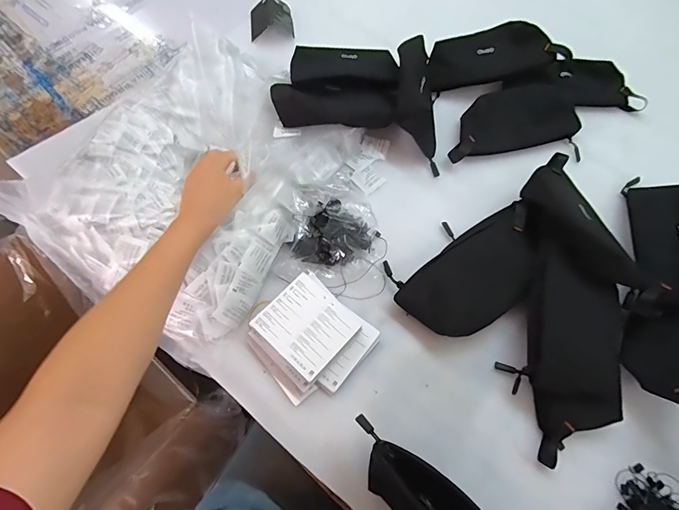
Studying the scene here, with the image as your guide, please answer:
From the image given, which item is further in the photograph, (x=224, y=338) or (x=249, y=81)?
(x=249, y=81)

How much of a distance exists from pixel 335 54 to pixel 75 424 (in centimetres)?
58.5

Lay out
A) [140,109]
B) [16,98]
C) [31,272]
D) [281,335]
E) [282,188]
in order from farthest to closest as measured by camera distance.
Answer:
[31,272]
[16,98]
[140,109]
[282,188]
[281,335]

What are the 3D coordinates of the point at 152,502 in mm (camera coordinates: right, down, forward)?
(-286, 378, 602)

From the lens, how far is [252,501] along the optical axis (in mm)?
473

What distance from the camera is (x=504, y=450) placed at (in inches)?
16.92

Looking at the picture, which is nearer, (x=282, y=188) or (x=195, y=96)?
(x=282, y=188)

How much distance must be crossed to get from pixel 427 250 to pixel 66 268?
474mm

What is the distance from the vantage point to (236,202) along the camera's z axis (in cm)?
49.2

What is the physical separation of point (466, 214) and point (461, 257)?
0.10m

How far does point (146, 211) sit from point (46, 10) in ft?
2.09

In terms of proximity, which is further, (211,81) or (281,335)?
(211,81)

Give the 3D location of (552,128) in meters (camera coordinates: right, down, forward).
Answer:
(0.330, -0.196, 0.611)

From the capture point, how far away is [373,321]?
500mm

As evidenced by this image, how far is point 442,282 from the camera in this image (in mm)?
484

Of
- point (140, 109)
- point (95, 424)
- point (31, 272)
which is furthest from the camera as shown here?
point (31, 272)

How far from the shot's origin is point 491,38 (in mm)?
649

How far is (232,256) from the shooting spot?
476mm

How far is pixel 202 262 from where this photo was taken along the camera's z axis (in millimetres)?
467

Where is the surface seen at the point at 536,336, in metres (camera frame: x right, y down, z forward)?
(0.223, 0.093, 0.446)

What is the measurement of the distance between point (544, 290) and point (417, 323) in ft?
0.50

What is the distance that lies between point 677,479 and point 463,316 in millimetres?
264

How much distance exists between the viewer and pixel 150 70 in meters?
0.71
